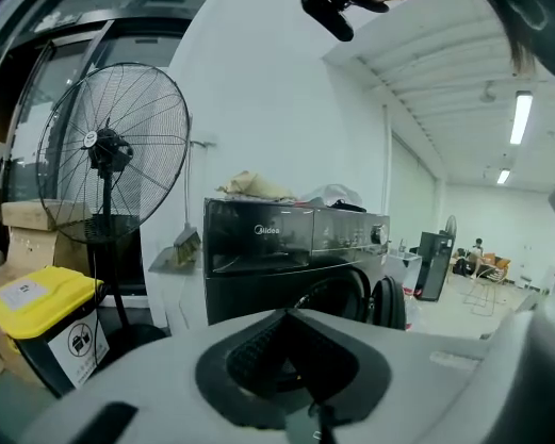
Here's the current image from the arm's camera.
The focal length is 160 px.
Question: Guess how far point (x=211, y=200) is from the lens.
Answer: 245 millimetres

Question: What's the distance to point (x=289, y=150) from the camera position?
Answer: 1140 millimetres

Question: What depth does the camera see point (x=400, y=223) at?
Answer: 2232 millimetres

